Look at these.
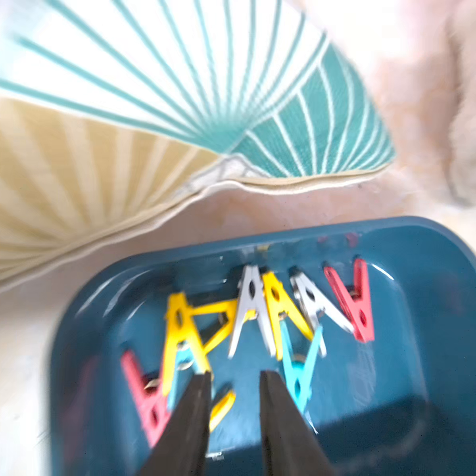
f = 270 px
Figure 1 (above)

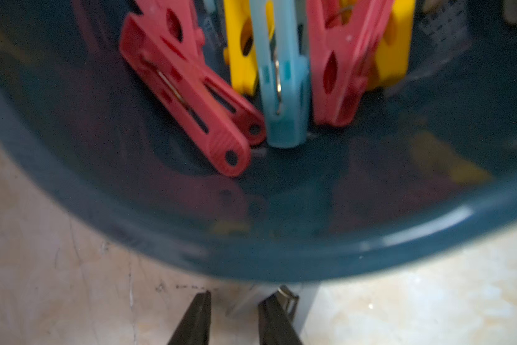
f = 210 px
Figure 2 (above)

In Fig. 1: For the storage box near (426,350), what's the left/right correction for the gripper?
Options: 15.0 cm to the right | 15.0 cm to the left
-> 15.0 cm to the right
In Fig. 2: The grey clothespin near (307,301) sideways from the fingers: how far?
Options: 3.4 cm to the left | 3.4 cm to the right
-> 3.4 cm to the right
